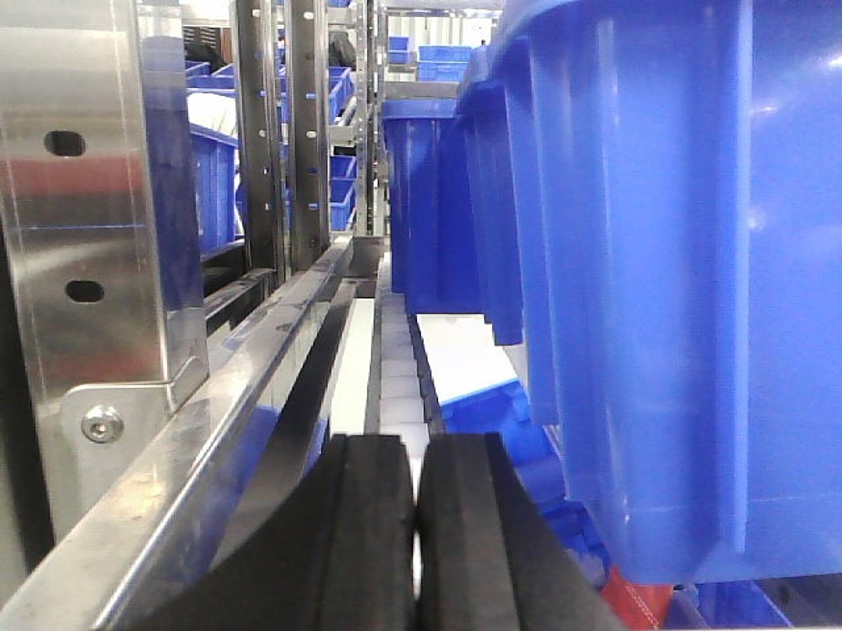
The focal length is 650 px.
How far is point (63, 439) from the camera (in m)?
0.250
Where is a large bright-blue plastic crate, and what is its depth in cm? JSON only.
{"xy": [434, 255], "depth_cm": 53.2}
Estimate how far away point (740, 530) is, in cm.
18.3
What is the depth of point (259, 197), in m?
0.877
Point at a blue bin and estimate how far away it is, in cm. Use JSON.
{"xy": [215, 150], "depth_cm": 77.6}
